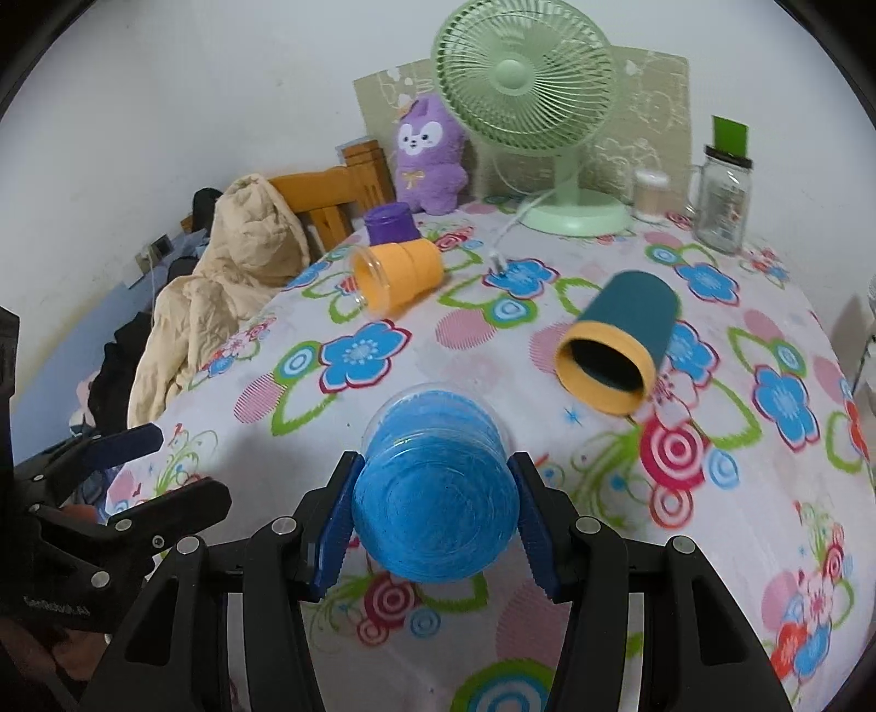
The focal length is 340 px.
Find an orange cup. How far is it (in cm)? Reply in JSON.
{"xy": [393, 273], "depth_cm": 28.5}
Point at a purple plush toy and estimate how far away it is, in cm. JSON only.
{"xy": [430, 176], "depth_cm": 47.1}
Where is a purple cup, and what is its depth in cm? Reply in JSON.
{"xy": [387, 223], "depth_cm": 32.7}
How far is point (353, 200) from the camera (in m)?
0.629
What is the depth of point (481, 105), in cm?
28.5
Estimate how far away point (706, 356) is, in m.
0.205
